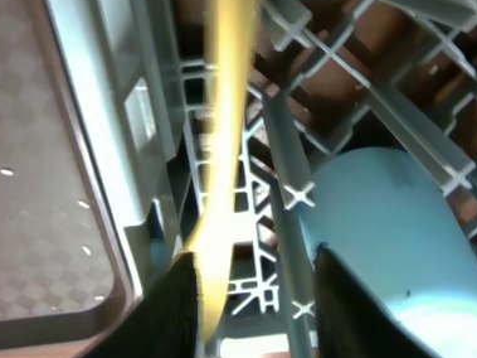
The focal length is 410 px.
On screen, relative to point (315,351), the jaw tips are higher.
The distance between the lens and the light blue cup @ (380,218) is 16.6 centimetres.
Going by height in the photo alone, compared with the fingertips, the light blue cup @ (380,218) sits higher.
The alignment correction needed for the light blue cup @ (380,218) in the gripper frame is 5.4 centimetres to the right and 2.8 centimetres down.
